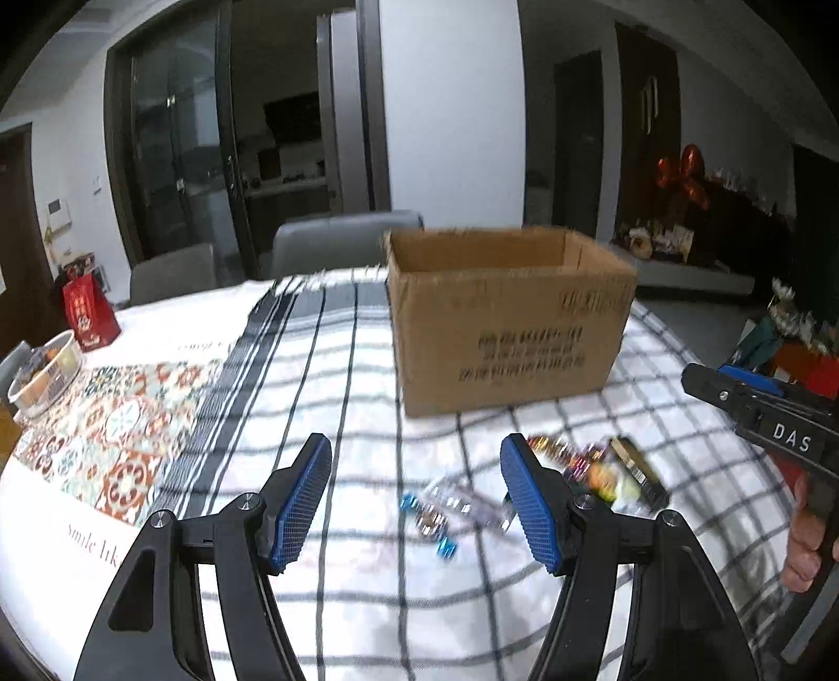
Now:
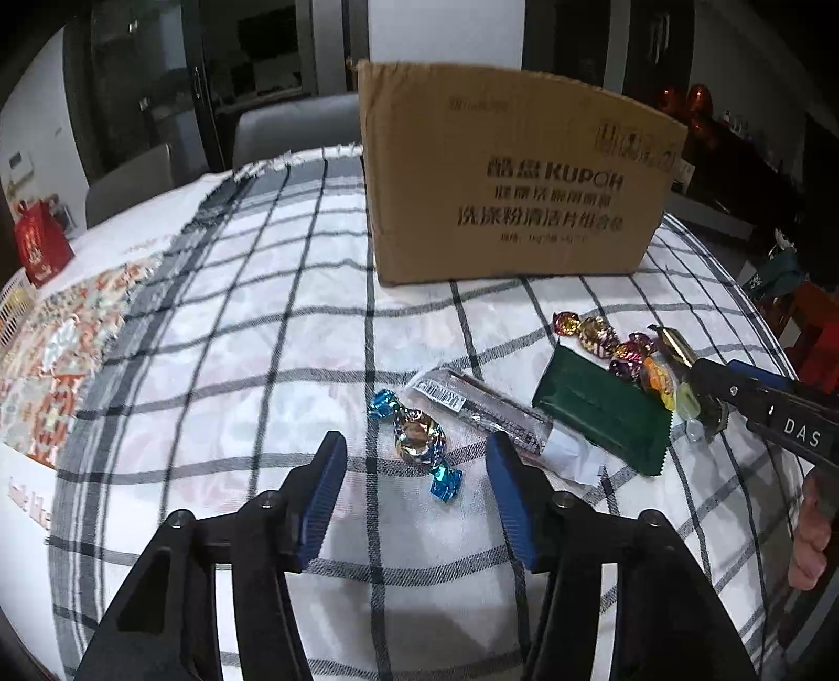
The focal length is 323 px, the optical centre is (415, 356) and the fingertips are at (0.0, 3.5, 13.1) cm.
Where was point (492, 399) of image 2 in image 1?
[476, 501]
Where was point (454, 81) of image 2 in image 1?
[454, 289]
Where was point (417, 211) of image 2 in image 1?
[431, 374]
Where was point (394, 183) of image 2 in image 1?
[415, 358]
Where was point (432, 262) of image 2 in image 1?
[442, 402]
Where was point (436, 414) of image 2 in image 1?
[441, 508]
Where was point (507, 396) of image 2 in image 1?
[487, 497]
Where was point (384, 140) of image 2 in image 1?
[408, 330]
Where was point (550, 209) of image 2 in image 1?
[526, 362]
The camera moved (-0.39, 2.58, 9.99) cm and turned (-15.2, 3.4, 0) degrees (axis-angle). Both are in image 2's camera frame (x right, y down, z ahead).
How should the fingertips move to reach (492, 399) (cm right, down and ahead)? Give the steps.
Same point in image 1: (476, 501)
Lens distortion: too large to triangulate
Estimated depth ≈ 15.4 cm
Right of the camera = (x − centre x) × depth / focal length = (492 − 415) × 15.4 / 323 = 3.7 cm
Down from the camera = (y − centre y) × depth / focal length = (399 − 356) × 15.4 / 323 = 2.1 cm
From the fingertips = (right, down, depth) − fingertips = (3.7, 2.1, 15.4) − (0.0, 3.5, 13.1) = (3.7, -1.4, 2.3) cm
Would closing now pinch that exact spot? no
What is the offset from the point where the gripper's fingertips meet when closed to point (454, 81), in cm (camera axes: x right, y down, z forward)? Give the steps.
Same point in image 1: (454, 289)
Lens distortion: too large to triangulate
Estimated depth ≈ 11.6 cm
Right of the camera ≈ 1.9 cm
Down from the camera ≈ -13.7 cm
From the fingertips = (right, down, depth) − fingertips = (1.9, -13.7, 11.6) − (0.0, 3.5, 13.1) = (1.9, -17.2, -1.5) cm
Would closing now pinch that exact spot? no
